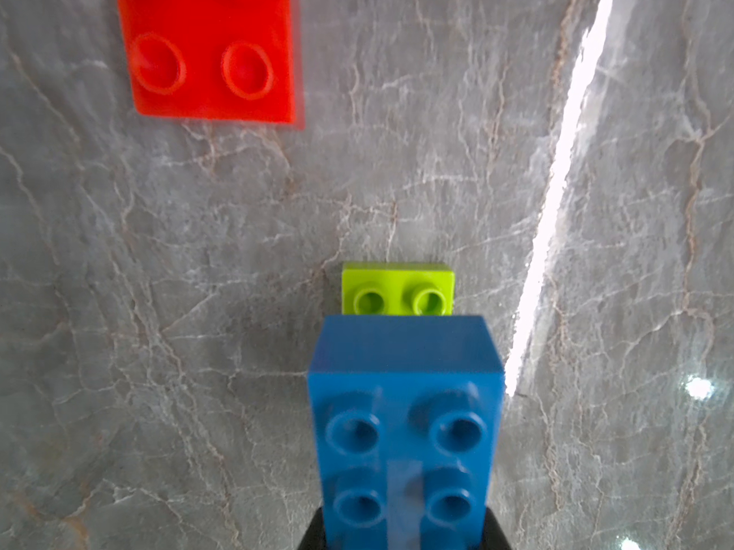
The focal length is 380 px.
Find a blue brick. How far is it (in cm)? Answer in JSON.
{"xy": [447, 386], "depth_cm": 6.3}
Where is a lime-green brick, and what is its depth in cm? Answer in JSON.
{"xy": [383, 287], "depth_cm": 10.3}
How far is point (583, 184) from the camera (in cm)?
10.8
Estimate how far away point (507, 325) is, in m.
0.120
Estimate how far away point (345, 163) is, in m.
0.097
